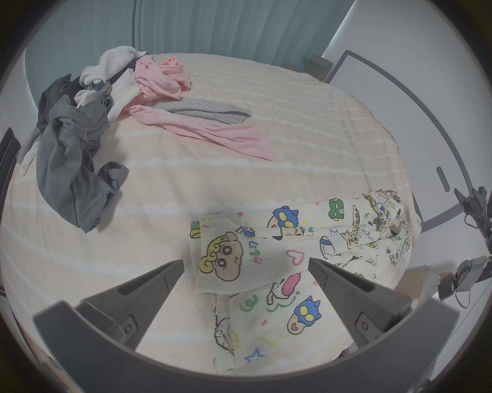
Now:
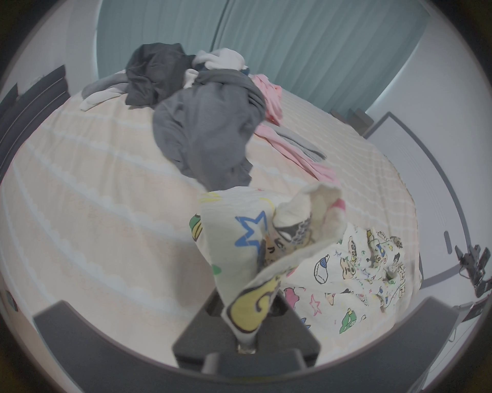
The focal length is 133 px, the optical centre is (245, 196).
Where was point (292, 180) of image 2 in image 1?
[181, 163]
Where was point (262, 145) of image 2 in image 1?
[147, 135]
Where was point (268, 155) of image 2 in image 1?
[153, 144]
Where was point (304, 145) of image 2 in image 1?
[213, 109]
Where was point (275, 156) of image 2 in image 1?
[162, 142]
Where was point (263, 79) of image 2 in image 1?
[144, 60]
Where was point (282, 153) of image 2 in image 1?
[174, 133]
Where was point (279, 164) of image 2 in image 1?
[165, 150]
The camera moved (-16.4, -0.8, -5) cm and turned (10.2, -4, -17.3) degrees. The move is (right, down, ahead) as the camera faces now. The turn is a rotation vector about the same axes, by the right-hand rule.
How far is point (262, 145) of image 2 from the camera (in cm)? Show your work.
In image 1: (147, 135)
Lens distortion: too large to triangulate
Depth by eye ≈ 28.0 cm
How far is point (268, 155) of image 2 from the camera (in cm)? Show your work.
In image 1: (153, 144)
Lens distortion: too large to triangulate
Depth by eye ≈ 26.9 cm
